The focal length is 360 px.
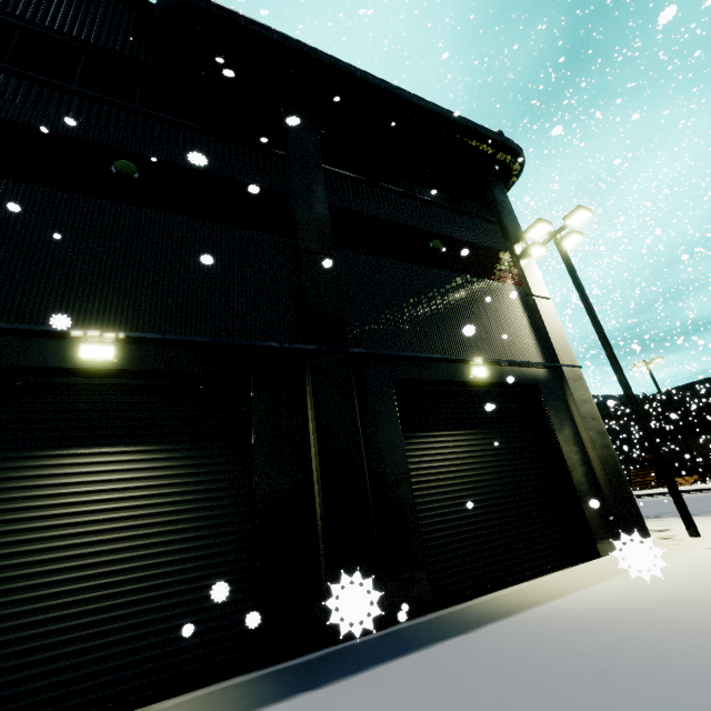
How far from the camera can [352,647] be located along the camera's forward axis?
5.07 metres

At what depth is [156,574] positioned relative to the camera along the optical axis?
5.13 meters

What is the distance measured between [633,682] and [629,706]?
41cm

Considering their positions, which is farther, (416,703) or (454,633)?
(454,633)

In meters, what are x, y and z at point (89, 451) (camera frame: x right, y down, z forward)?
(-4.04, 1.46, 5.40)

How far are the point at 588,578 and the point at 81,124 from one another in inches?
532

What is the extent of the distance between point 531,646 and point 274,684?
3.11 meters

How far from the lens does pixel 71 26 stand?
27.3 feet

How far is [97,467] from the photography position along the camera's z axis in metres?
5.36

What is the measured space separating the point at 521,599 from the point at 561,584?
1094 millimetres

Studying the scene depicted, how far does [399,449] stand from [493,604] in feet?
9.85

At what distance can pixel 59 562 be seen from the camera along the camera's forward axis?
15.6 ft

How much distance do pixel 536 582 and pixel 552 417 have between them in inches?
175

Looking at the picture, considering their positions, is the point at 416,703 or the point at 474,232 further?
the point at 474,232

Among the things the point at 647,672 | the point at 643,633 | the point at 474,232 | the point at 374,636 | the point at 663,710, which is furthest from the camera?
the point at 474,232

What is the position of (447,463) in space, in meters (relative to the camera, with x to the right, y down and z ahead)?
(2.09, 2.47, 8.11)

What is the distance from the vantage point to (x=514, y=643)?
14.4 ft

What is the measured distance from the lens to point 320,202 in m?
9.16

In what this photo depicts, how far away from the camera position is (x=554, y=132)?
4.24 m

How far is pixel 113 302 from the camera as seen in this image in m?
6.13

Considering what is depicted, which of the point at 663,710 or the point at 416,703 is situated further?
the point at 416,703

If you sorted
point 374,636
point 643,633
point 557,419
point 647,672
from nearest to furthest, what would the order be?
point 647,672
point 643,633
point 374,636
point 557,419

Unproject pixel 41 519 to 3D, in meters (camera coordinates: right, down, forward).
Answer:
(-4.29, 2.24, 4.86)
